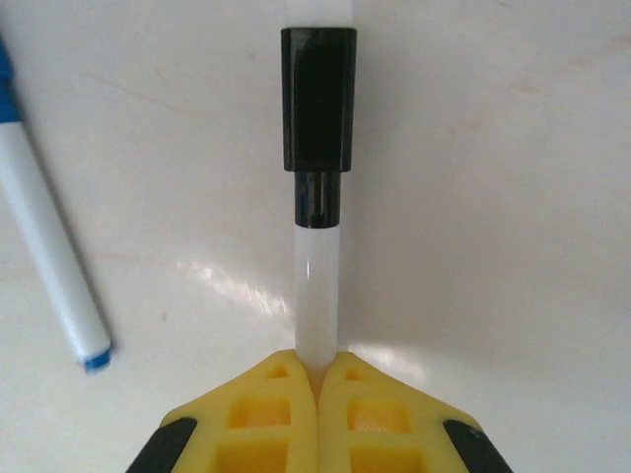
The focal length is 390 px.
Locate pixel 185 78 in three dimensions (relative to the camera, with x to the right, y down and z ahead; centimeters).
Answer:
(-3.0, -3.7, 9.0)

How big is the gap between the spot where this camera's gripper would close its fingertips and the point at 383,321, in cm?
2.1

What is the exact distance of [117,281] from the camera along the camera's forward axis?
0.112 metres

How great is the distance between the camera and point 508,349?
9.6 cm

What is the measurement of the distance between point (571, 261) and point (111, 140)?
0.114m

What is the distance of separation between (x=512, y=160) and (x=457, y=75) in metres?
0.021

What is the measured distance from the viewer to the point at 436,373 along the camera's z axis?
0.102 metres

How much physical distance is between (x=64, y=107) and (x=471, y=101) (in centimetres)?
9.9

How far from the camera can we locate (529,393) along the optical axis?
0.322ft

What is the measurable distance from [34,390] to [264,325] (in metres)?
0.094

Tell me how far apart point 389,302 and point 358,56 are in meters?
0.058

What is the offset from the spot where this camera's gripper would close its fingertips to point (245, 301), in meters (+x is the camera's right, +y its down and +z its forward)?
(-0.020, -0.016, 0.012)

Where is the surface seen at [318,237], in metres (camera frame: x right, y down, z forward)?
(0.001, 0.000, 0.076)

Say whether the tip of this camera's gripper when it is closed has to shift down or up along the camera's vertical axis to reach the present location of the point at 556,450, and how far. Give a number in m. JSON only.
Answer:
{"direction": "down", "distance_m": 0.023}

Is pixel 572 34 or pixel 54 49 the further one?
pixel 54 49

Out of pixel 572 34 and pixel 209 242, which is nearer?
pixel 572 34

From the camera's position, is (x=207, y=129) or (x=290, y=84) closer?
(x=290, y=84)

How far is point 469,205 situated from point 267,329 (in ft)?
0.202

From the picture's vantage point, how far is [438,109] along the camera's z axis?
82mm

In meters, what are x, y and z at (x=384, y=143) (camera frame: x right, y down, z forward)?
(0.016, -0.021, 0.086)

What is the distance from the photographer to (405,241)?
0.092m

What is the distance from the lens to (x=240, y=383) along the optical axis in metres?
0.075

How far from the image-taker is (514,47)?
0.076 metres

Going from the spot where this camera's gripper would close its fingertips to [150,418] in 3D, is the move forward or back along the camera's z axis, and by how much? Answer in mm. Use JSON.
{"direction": "forward", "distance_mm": 34}

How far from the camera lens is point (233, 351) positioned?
11.2 cm
